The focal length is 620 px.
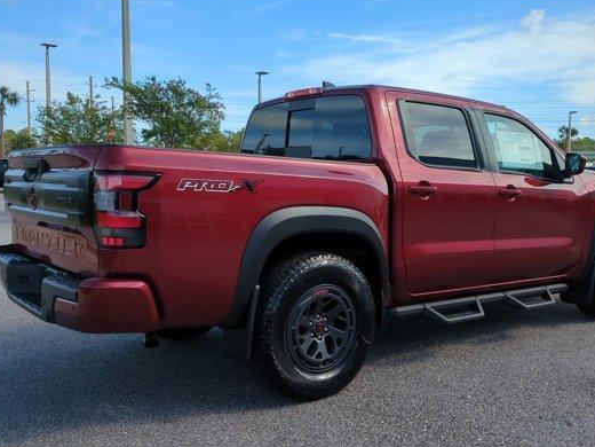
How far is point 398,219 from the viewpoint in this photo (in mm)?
4098

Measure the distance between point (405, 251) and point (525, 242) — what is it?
1337 millimetres

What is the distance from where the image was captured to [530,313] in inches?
240

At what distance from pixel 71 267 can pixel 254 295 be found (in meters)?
1.03

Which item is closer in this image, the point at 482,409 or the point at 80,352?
the point at 482,409

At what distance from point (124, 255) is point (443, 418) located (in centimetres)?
200

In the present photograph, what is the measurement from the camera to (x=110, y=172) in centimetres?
309

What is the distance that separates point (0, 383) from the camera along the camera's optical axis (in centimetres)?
411

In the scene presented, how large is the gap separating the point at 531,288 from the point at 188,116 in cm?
1047

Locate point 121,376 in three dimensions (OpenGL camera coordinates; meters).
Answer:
(-1.20, -1.05, -4.24)

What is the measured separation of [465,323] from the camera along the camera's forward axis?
18.5 feet

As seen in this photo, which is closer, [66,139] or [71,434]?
[71,434]

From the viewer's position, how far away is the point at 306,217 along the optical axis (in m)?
3.63

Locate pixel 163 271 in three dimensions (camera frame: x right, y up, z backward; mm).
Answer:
(-699, -248, -3236)

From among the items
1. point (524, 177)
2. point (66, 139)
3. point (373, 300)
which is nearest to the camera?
point (373, 300)

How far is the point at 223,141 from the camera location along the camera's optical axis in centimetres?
1577

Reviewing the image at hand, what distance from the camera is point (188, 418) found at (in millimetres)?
3551

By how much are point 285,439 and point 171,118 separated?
11586 mm

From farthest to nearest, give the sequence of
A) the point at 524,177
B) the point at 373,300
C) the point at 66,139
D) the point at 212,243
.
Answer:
the point at 66,139, the point at 524,177, the point at 373,300, the point at 212,243

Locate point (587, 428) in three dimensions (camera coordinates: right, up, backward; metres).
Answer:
(1.61, -1.13, -3.35)

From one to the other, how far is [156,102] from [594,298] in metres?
10.7

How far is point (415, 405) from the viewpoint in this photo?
146 inches
